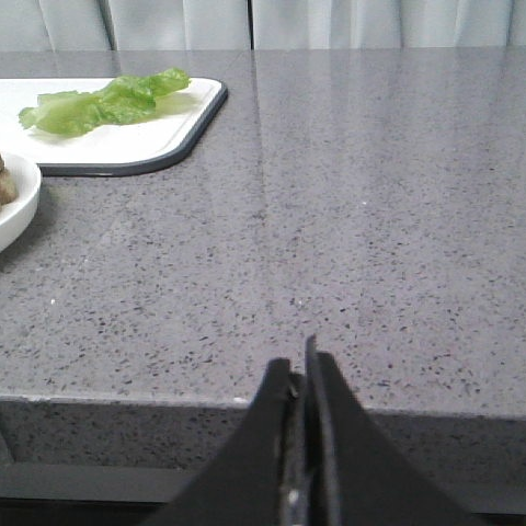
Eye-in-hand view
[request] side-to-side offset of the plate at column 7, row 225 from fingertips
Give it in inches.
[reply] Something like 5.8 in to the left.
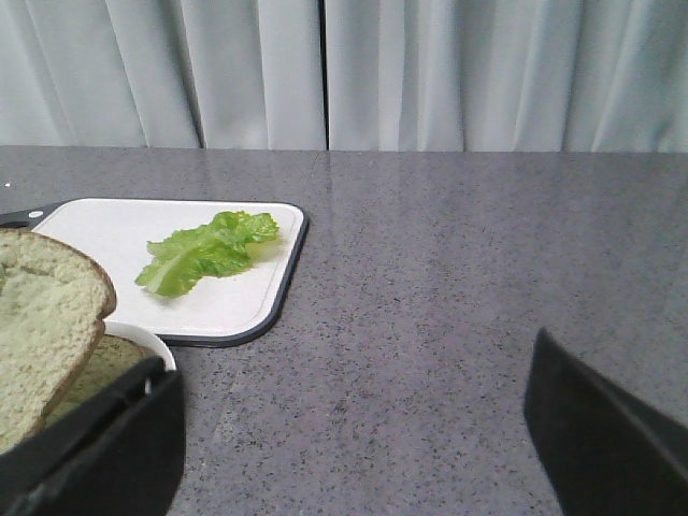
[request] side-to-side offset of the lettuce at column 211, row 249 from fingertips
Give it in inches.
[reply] Something like 5.3 in to the left.
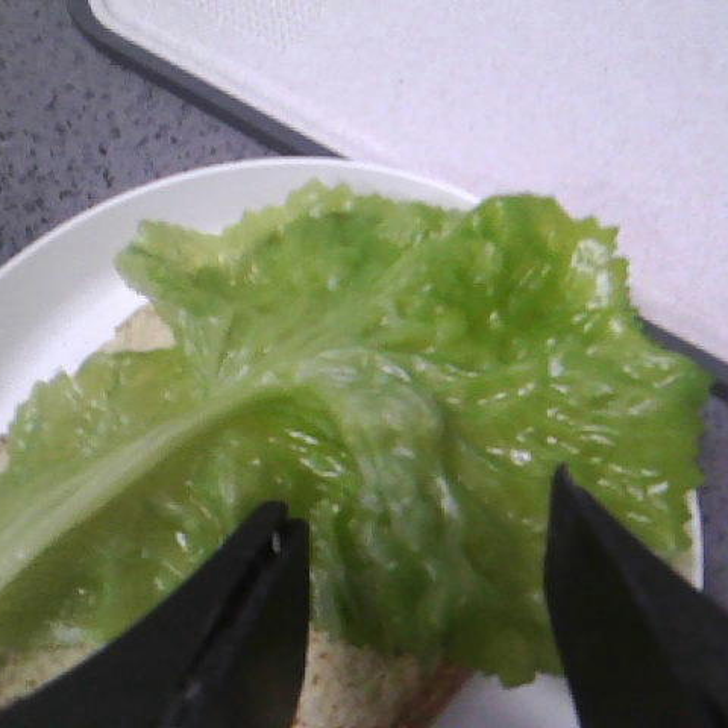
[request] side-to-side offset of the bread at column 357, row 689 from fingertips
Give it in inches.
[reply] Something like 0.5 in to the left.
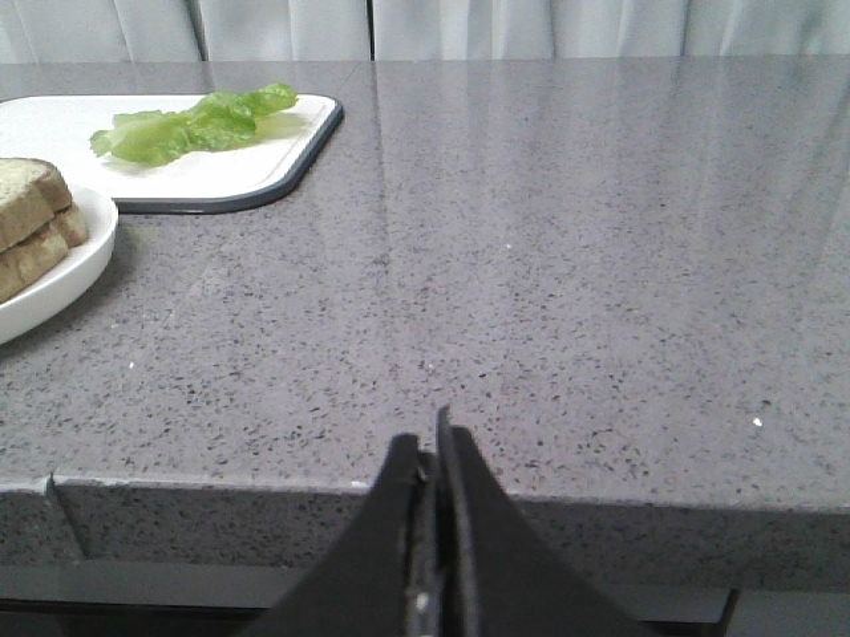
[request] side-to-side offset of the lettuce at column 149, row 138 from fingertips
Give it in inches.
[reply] Something like 7.2 in to the left.
